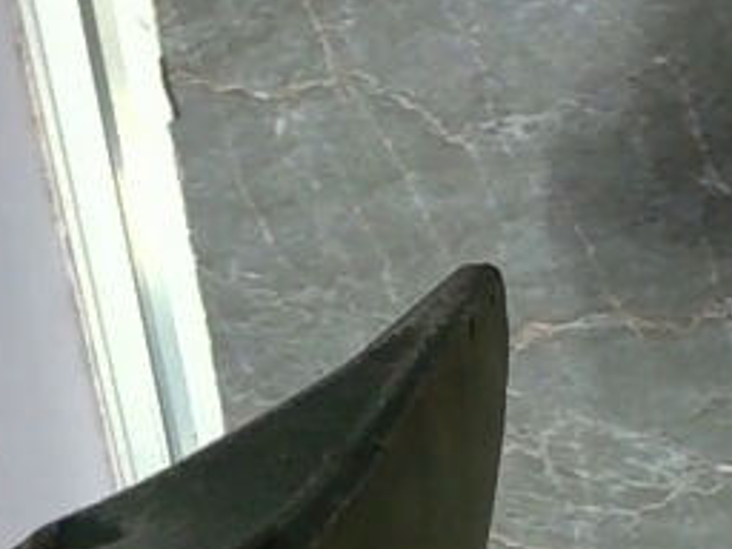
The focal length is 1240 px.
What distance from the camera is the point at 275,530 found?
7.9 centimetres

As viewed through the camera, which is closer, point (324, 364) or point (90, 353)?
point (324, 364)

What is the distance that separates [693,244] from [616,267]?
0.01 meters

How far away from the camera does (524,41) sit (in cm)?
15.5

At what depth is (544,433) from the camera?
18.0cm

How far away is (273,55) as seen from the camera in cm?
18.0

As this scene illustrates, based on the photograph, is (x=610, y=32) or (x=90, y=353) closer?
(x=610, y=32)

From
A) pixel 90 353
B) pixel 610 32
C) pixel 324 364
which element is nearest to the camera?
pixel 610 32

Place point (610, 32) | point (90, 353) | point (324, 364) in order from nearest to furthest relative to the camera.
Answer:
point (610, 32), point (324, 364), point (90, 353)

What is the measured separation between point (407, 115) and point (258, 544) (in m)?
0.10

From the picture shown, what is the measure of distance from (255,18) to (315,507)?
0.11m

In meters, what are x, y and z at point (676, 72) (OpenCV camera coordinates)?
(0.037, -0.024, 0.144)

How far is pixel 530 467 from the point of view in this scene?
0.18m

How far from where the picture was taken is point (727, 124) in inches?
5.63

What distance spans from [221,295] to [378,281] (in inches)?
1.21

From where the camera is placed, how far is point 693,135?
0.15 metres

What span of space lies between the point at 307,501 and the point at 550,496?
10.6cm

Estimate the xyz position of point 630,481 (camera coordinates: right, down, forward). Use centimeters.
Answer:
(3.7, 2.9, 17.5)

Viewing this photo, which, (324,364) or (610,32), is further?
(324,364)

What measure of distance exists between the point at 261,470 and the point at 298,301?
105 millimetres

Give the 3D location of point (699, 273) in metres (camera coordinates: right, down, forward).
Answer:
(0.042, 0.000, 0.154)

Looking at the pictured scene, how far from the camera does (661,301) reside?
0.521ft

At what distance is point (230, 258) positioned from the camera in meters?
0.20
